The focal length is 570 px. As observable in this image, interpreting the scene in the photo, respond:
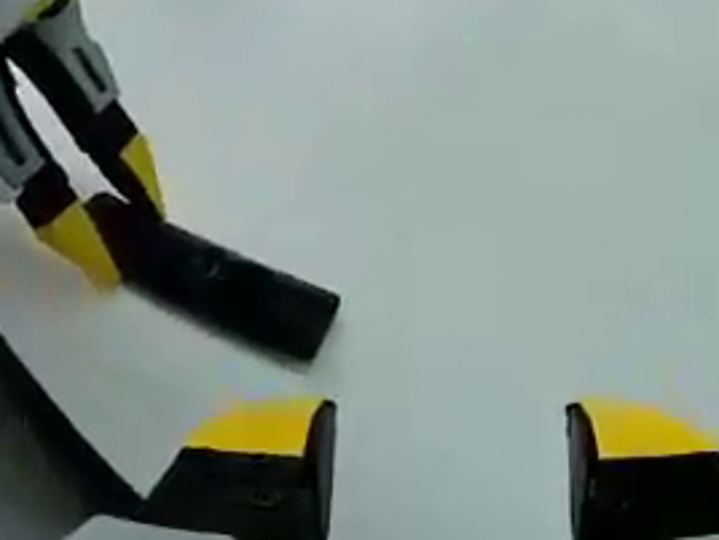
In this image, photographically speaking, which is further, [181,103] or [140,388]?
[181,103]

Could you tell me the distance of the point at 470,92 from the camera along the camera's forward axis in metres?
0.405

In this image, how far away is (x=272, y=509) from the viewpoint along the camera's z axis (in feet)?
0.269

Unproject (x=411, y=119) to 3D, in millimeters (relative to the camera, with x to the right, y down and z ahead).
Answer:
(35, -103, 380)

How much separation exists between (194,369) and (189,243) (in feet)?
0.212

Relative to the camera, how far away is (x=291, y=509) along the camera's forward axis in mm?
82

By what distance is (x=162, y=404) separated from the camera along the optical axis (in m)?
0.249

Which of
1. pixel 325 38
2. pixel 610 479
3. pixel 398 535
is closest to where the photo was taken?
pixel 610 479

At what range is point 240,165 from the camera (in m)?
0.340

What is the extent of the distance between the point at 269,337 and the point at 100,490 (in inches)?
4.36

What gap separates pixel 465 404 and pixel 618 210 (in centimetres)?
17.6

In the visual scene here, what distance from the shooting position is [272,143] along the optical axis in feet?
1.159

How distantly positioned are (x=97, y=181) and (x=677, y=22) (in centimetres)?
61.2

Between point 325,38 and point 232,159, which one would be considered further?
point 325,38

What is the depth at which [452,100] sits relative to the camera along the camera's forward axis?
0.397 m

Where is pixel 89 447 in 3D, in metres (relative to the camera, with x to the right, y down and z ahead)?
(-0.125, 0.086, 0.233)

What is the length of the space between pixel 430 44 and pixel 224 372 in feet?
1.042

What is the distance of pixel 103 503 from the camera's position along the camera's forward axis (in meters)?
0.219

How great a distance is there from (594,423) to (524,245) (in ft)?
0.759

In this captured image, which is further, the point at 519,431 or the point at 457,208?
the point at 457,208

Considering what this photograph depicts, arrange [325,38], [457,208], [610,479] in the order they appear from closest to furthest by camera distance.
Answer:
[610,479]
[457,208]
[325,38]

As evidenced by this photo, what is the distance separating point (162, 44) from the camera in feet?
1.337

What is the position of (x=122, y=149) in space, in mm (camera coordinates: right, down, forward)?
(-122, -55, 267)
